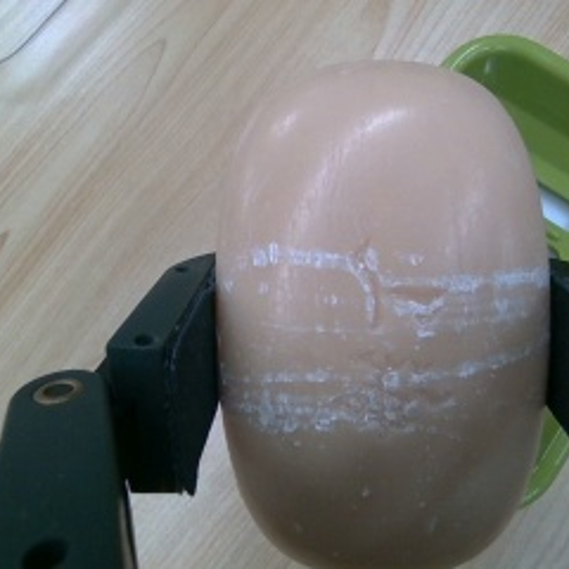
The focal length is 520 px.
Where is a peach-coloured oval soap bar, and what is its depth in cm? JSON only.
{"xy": [382, 257], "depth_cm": 7.4}
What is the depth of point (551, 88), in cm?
16.3
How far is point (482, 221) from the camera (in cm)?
7.6
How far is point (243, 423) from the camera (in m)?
0.08
